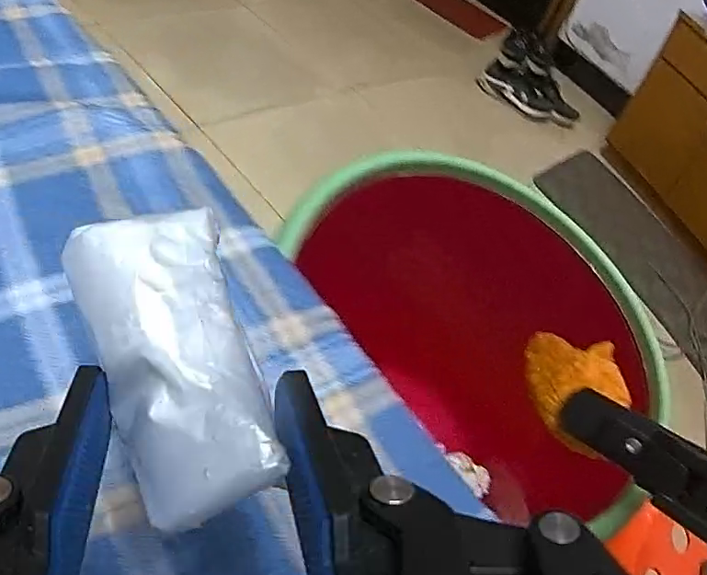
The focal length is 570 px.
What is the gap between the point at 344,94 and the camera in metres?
1.44

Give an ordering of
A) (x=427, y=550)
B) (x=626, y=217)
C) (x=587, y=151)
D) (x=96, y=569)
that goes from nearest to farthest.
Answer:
(x=427, y=550)
(x=96, y=569)
(x=626, y=217)
(x=587, y=151)

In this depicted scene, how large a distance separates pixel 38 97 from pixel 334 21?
1.67m

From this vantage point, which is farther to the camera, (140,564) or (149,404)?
(140,564)

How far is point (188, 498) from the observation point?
0.11 meters

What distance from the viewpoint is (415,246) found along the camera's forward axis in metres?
0.39

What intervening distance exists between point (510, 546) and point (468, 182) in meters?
0.30

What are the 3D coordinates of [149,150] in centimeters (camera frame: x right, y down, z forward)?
(-9.4, -6.5, 24.7)

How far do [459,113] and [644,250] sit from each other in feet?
2.27

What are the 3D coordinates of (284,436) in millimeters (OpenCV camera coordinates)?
(-13, 31, 113)

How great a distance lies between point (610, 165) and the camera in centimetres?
180.5

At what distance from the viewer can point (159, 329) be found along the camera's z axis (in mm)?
113

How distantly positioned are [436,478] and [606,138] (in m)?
1.90

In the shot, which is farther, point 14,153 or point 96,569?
point 14,153

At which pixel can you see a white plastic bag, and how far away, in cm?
(173, 356), 11.2 cm

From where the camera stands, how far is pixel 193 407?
11.0 centimetres

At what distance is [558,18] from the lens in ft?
7.21

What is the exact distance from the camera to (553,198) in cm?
149.1
